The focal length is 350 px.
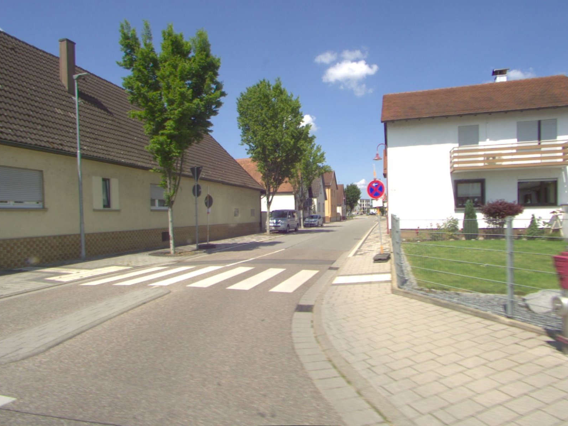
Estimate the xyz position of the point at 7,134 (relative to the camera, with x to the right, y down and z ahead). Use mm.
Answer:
(-8446, -2315, 11042)

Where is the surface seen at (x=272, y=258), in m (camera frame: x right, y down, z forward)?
(-0.42, 1.60, 12.80)

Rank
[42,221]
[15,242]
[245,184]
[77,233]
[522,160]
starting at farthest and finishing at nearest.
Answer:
[245,184] → [522,160] → [77,233] → [42,221] → [15,242]

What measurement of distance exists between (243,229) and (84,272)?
702 inches

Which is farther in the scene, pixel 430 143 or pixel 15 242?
pixel 430 143

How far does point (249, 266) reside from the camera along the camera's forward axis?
10.9 meters

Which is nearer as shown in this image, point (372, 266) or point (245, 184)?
point (372, 266)

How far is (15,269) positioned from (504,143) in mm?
20879

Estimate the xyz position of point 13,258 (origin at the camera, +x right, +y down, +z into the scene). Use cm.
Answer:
(-820, 133, 1089)

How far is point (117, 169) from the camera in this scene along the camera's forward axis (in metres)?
15.4

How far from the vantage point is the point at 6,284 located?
8647mm

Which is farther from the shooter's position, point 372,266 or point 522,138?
point 522,138

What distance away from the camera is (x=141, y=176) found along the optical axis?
16839 millimetres

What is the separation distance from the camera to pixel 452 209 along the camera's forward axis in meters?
17.9

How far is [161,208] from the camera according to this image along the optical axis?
18444 mm

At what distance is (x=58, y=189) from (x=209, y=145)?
15584 millimetres

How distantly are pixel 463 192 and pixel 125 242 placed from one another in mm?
16618

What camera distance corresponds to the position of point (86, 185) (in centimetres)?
1389

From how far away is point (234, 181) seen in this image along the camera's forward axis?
26304mm

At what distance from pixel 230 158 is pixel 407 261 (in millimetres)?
22349

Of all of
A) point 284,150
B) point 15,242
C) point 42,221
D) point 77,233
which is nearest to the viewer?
point 15,242

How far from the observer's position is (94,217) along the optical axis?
14.2 meters

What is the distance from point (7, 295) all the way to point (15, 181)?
208 inches
